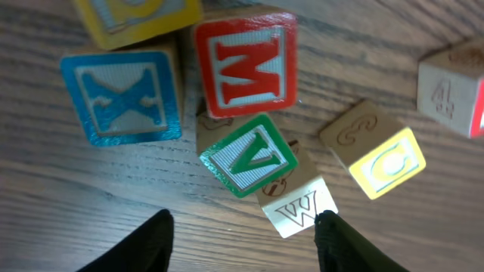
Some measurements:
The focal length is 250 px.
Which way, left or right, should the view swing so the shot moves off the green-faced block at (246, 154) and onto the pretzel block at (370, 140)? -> right
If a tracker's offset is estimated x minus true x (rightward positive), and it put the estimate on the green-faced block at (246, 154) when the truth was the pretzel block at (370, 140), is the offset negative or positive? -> negative
